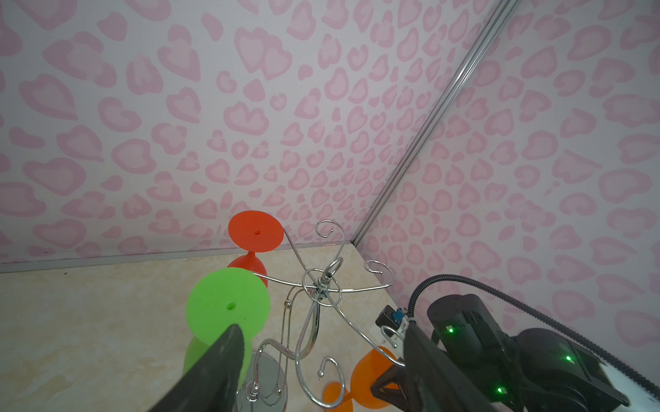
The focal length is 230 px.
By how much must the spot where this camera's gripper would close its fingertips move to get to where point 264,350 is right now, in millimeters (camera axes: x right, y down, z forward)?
(-128, 257, 432)

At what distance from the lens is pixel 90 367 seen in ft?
1.27

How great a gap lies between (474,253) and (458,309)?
19.86 inches

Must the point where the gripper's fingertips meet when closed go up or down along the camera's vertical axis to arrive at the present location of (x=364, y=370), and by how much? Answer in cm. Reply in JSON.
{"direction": "down", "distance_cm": 23.7}

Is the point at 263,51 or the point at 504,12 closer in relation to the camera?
the point at 263,51

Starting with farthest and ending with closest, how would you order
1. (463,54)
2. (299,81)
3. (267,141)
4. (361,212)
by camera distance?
1. (361,212)
2. (463,54)
3. (267,141)
4. (299,81)

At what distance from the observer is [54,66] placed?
0.34 meters

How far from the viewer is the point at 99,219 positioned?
49.4cm

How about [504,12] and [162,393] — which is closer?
[162,393]

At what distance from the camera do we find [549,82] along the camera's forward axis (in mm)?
598

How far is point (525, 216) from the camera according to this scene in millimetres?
628

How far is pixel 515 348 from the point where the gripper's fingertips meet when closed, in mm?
339

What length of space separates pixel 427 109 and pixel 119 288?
0.97 metres

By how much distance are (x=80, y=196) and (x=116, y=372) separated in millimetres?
316

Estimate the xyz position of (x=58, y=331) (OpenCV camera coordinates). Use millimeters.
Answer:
(-458, 206, 402)

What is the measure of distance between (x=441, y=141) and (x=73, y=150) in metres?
0.95

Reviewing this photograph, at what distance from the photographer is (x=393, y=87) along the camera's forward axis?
668 mm

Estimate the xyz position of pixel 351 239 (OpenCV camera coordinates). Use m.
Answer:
(0.139, 0.145, 1.061)

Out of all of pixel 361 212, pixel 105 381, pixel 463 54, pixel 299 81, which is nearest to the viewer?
pixel 105 381

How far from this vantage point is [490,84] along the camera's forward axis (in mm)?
694

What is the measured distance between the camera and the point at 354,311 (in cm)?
72.7

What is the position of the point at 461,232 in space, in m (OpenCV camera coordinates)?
(0.455, 0.082, 0.748)

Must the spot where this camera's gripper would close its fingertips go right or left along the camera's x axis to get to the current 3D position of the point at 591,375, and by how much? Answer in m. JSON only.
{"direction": "right", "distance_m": 0.299}

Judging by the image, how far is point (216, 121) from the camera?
0.50 meters

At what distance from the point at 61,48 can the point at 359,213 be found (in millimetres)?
864

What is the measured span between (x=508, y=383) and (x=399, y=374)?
0.451ft
